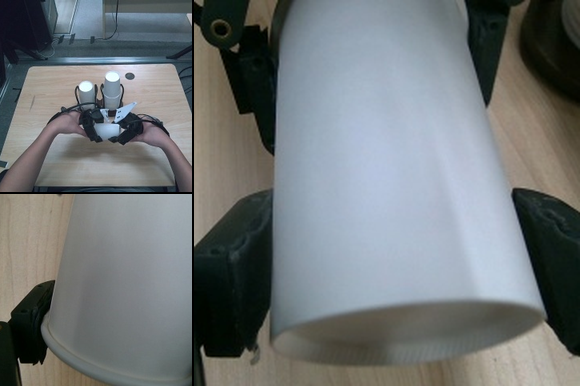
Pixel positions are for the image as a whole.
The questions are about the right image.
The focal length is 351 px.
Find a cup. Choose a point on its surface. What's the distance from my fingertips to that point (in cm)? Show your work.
Where the fingertips would meet: at (394, 213), depth ≈ 11.2 cm
Cup: at (381, 161), depth ≈ 6.3 cm
Ahead = object depth - fingertip depth = 6.3 - 11.2 = -4.9 cm
Right of the fingertips ≈ -0.6 cm
Down from the fingertips ≈ -1.2 cm
Total distance = √(ahead² + right² + down²) = √((-4.9)² + (-0.6)² + (-1.2)²) = 5.1 cm
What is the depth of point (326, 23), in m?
0.078
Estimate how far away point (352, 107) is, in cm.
6.8
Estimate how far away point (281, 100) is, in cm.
8.1
